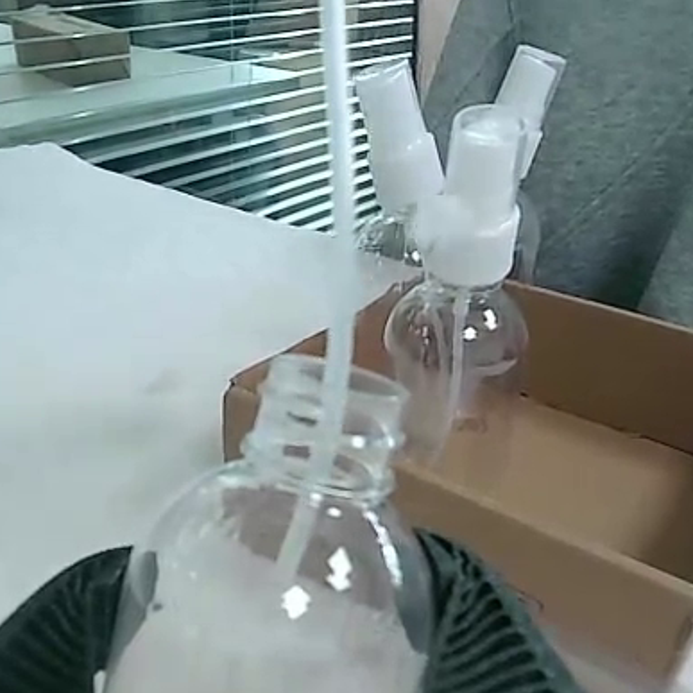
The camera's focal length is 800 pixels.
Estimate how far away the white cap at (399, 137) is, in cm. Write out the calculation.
Real size ≈ 1.8 cm
Edges: (369, 144), (426, 131)
Apparent size = √((426 − 369)² + (144 − 131)²) = 58 px
Distance from the camera = focal length × real size ÷ apparent size = 800 × 1.8 ÷ 58 = 24.8 cm
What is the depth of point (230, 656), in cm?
11.5
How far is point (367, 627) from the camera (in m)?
0.117
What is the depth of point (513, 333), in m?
0.230
